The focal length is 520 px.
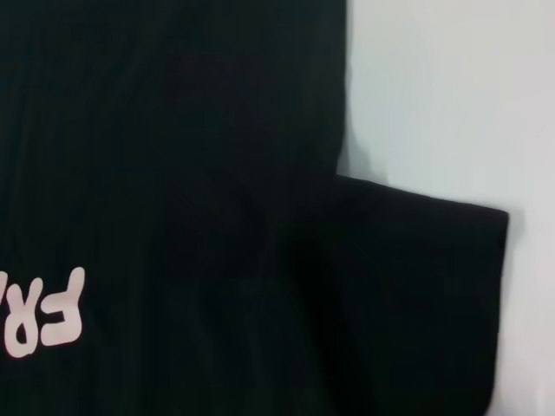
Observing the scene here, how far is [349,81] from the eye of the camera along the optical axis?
27.9 centimetres

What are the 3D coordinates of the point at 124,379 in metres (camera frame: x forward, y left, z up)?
(0.291, 0.087, -0.093)

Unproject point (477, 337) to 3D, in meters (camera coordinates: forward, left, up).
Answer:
(0.211, -0.077, -0.051)

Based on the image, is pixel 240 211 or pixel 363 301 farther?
pixel 240 211

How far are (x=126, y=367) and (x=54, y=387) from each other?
0.06 m

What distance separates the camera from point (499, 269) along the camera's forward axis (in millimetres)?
214

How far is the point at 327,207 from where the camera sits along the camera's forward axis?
261 mm

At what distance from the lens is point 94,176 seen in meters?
0.36

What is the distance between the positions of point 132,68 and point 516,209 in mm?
274

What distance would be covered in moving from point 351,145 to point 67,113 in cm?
23.7

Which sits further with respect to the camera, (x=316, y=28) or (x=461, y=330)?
(x=316, y=28)

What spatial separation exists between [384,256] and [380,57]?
0.11 m

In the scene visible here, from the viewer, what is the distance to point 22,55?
453 millimetres

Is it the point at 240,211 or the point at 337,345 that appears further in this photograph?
the point at 240,211

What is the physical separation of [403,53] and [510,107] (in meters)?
0.06

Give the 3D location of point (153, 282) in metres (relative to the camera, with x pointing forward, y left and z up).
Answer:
(0.302, 0.074, -0.042)

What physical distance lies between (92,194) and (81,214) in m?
0.01

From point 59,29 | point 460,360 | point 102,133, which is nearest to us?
point 460,360

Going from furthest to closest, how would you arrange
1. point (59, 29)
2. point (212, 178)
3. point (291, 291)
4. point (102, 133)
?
point (59, 29) → point (102, 133) → point (212, 178) → point (291, 291)

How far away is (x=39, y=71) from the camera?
0.43 m

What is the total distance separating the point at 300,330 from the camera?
0.25 m

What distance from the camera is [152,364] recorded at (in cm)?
28.5

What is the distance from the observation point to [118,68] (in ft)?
1.25
